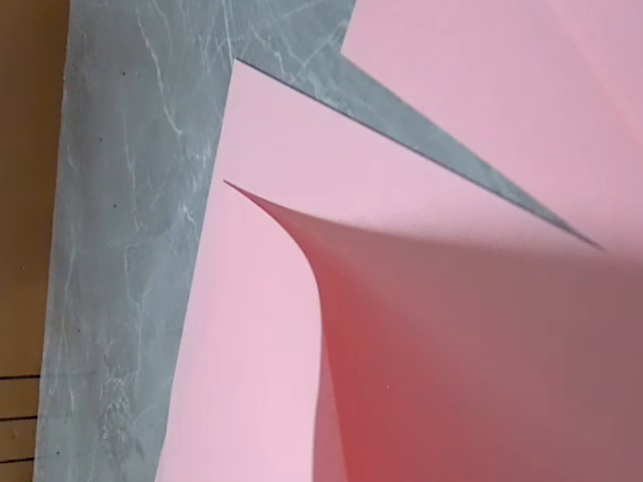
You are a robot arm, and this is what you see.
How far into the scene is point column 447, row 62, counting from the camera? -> approx. 15.0 centimeters
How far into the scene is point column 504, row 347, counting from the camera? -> approx. 13.0 centimeters
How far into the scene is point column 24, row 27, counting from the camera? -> approx. 46.8 centimeters
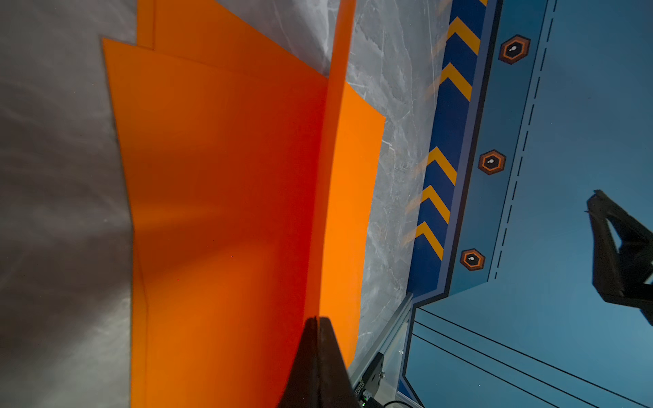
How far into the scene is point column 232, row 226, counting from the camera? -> approx. 12.2 centimeters
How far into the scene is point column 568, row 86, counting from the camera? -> approx. 39.3 centimeters
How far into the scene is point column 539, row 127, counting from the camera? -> approx. 41.9 centimeters
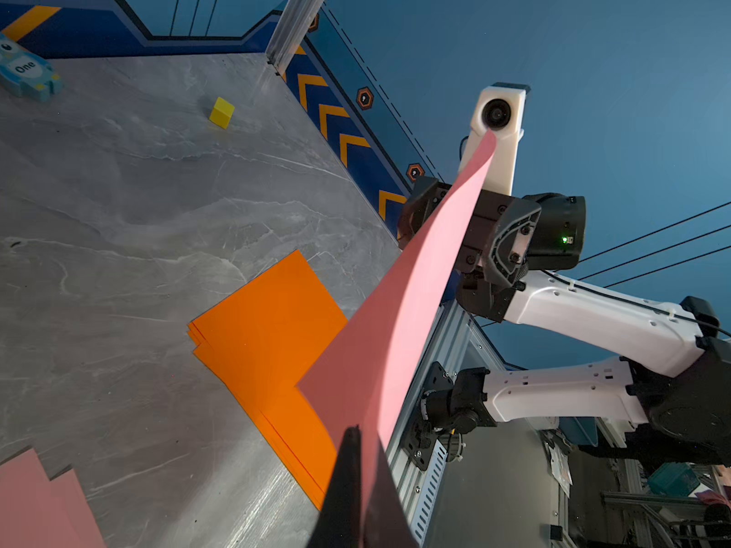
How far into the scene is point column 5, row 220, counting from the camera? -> approx. 31.7 centimeters
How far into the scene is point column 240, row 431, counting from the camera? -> approx. 39.1 centimeters
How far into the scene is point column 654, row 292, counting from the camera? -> approx. 61.3 centimeters
